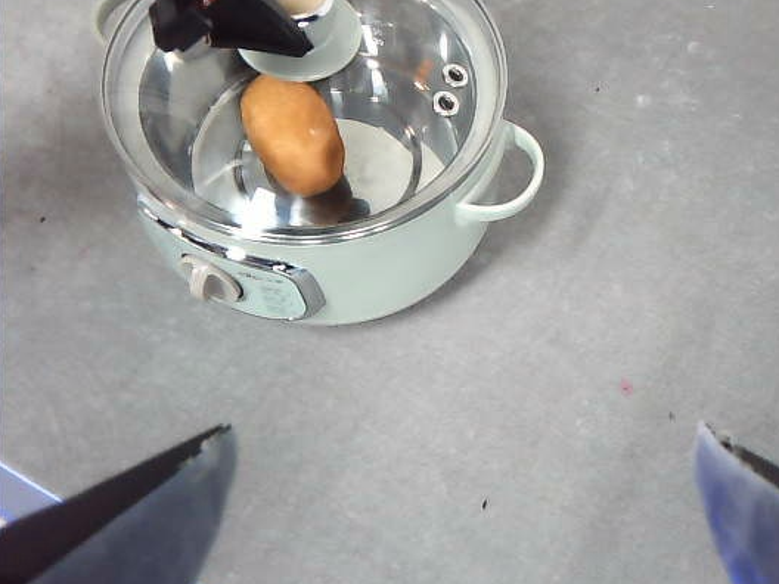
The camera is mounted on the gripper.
The gripper tips — how far from the orange-brown potato?
(1) 28.7 in (2) 13.5 in
2
Along the line the hand is pointing, how far ahead of the fingertips does the pot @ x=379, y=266 lie?
(1) 15.8 in (2) 23.6 in (3) 10.6 in
3
What's the horizontal offset of the lid from the tool tip in this view?
(1) right by 1.4 in (2) left by 1.4 in
2
Would the tool's pointing direction hit within 1.7 in of the pot?
(1) No (2) Yes
1
What forward distance along the tool axis separates the fingertips from the lid?
(1) 6.9 in (2) 1.5 in (3) 3.2 in (4) 14.6 in
4
Along the tool's up/down axis, how far is the lid from the gripper's pointing line?
(1) up by 3.3 in (2) down by 3.3 in
1
